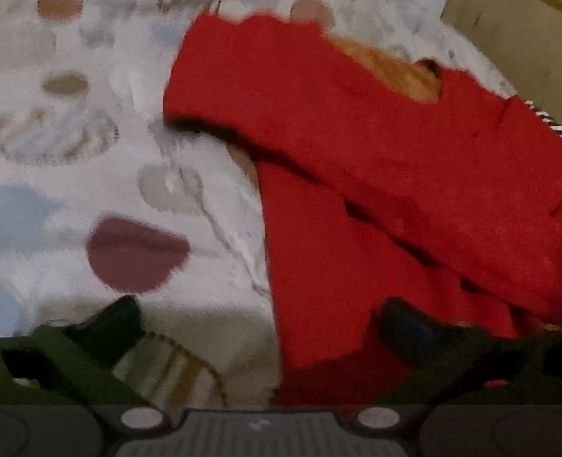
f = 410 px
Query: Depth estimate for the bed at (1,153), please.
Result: That's 17.8 cm.
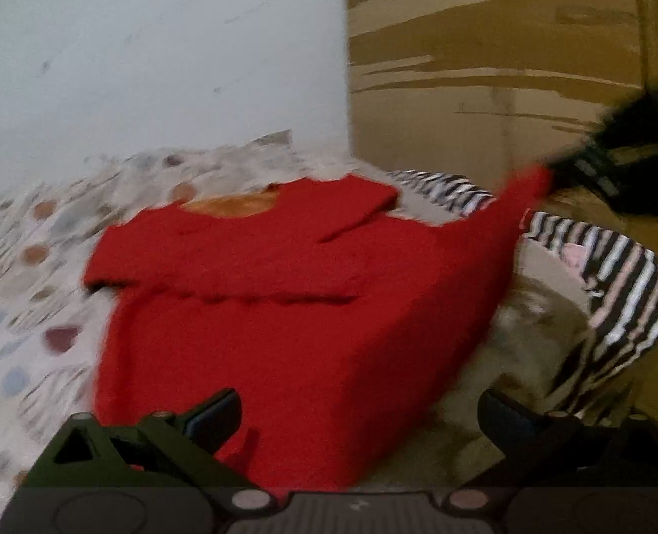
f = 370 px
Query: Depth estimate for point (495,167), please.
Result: That's 93.9 cm.
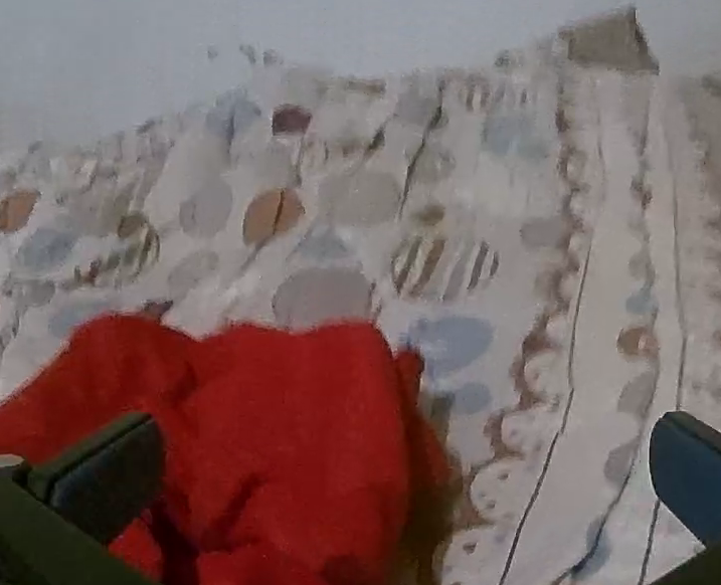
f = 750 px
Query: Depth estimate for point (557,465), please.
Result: That's 32.4 cm.
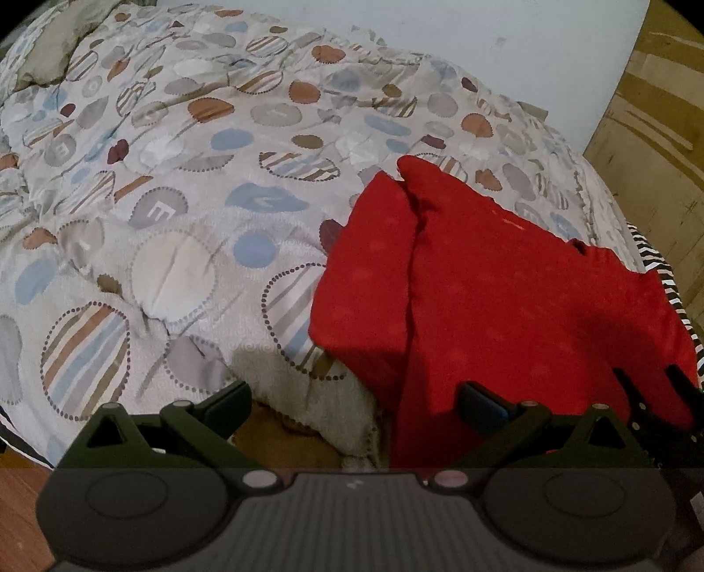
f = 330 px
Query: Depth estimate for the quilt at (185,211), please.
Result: That's 22.7 cm.
